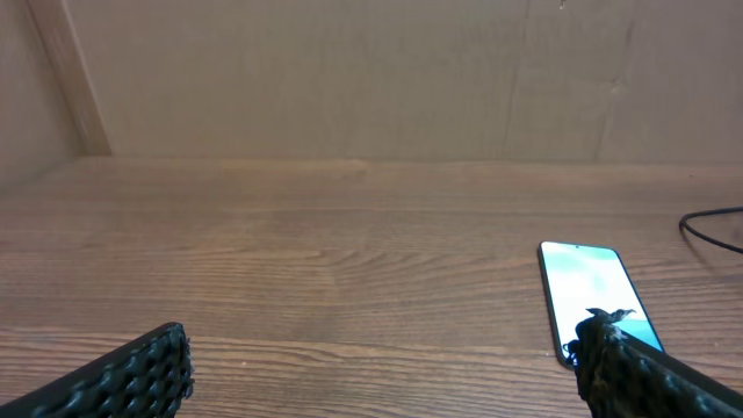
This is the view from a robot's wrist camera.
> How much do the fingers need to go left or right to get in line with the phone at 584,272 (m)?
For the phone at 584,272: 0.202 metres to the right.
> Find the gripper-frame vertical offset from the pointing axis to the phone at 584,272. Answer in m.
For the arm to point straight at the phone at 584,272, its up/down shift in the gripper's own frame is 0.139 metres down.
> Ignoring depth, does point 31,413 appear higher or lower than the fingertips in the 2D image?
Point 31,413 is lower in the 2D image.
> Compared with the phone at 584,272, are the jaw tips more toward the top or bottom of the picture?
The jaw tips are nearer the bottom of the picture than the phone at 584,272.
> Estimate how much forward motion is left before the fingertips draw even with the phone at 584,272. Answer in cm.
That'd be 22.5 centimetres.
